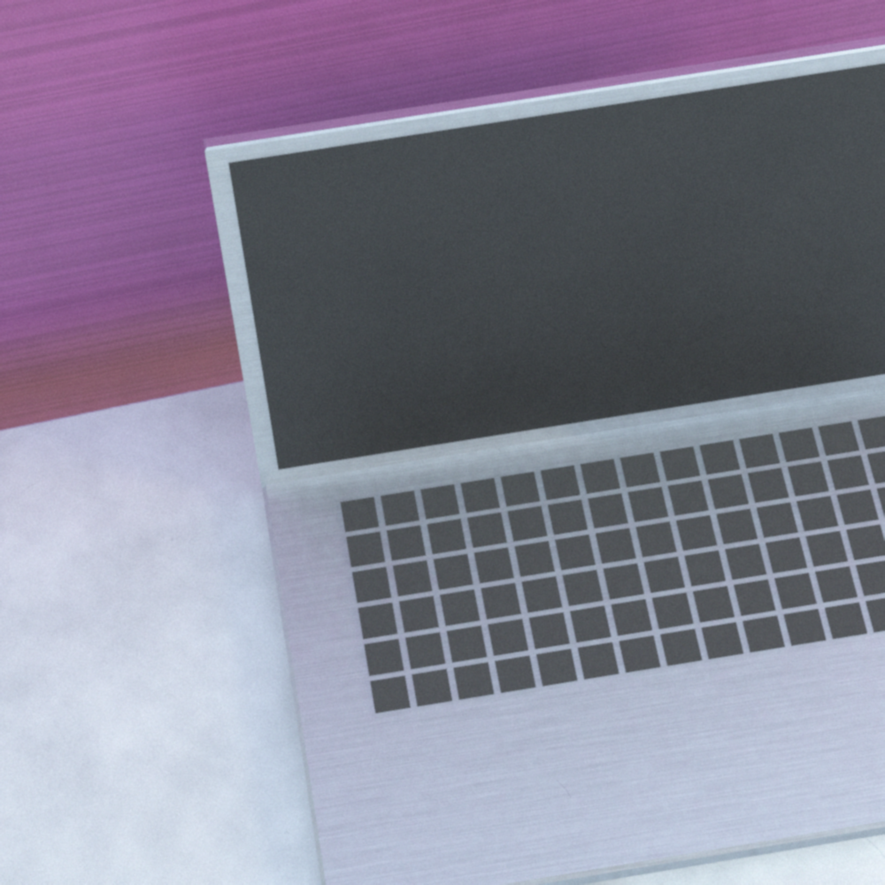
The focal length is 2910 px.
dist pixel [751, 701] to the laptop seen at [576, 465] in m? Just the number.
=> 0.15
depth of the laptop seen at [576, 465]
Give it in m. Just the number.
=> 1.37
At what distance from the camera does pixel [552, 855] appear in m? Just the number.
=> 1.27
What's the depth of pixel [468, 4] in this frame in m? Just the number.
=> 1.27
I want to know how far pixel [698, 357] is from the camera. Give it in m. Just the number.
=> 1.35
